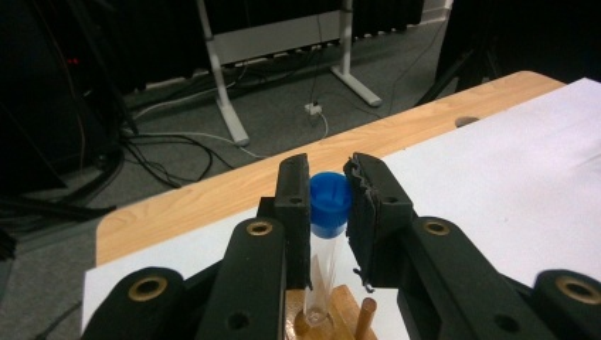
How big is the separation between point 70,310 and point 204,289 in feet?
3.92

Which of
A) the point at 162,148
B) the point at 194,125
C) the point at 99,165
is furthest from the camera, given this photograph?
the point at 194,125

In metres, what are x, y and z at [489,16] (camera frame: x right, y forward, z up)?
(0.788, 1.271, 0.643)

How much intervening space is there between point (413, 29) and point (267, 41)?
1444 mm

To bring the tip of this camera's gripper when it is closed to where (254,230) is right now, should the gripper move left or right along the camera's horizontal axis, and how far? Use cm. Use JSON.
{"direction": "left", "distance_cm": 2.0}

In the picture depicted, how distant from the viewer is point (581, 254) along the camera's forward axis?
0.964 ft

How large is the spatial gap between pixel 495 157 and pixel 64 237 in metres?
1.40

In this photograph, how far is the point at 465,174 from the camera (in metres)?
0.38

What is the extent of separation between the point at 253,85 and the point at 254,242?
190.5 cm

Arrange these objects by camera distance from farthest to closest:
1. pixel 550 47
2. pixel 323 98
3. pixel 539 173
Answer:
pixel 323 98
pixel 550 47
pixel 539 173

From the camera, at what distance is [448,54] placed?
1.44 meters

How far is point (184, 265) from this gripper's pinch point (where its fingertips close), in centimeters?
24.9

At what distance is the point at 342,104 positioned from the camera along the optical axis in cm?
168.5

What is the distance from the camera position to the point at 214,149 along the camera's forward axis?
146.3 centimetres

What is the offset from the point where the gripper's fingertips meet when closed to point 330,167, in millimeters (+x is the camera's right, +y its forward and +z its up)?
(33, 319, 11)

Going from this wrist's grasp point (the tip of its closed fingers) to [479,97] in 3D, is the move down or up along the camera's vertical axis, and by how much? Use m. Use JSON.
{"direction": "up", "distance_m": 0.139}

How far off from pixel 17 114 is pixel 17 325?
69.2 centimetres

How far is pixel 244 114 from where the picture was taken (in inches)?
66.14

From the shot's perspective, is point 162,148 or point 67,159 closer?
point 67,159

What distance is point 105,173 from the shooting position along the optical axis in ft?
4.43

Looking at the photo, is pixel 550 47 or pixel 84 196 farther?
pixel 84 196

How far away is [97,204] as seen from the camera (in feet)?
4.10

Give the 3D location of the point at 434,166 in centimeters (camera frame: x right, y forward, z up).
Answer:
(17.2, 39.5, 0.5)

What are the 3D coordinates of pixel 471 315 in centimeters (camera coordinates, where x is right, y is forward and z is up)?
(2.6, 4.6, -2.2)

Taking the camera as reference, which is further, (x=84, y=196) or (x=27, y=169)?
(x=84, y=196)

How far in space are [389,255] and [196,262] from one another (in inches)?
10.87

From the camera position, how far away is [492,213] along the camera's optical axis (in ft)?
1.10
